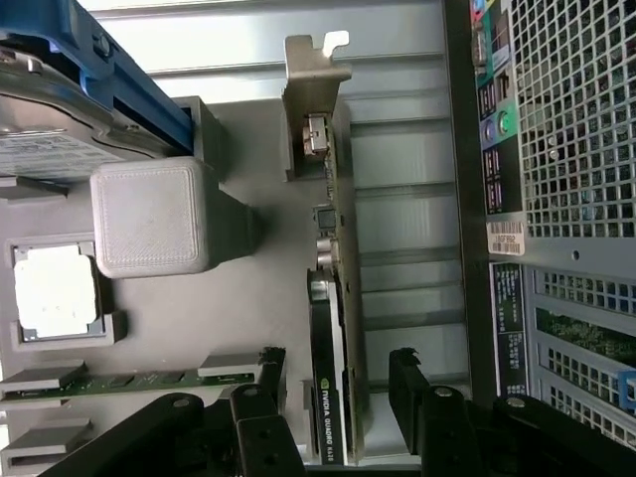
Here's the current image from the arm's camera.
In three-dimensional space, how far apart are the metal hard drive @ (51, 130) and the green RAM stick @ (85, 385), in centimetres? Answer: 15.1
